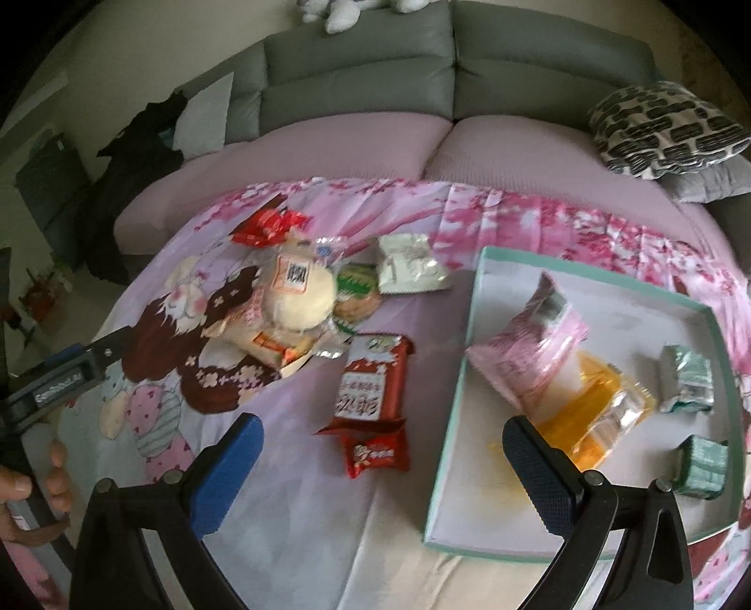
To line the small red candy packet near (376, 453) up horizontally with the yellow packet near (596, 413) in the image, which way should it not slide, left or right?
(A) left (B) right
(A)
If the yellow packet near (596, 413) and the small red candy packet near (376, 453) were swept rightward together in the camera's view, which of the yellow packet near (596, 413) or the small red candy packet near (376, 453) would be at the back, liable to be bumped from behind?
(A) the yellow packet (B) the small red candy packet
(B)
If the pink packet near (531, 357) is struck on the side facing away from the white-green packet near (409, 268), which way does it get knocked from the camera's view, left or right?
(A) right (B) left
(B)
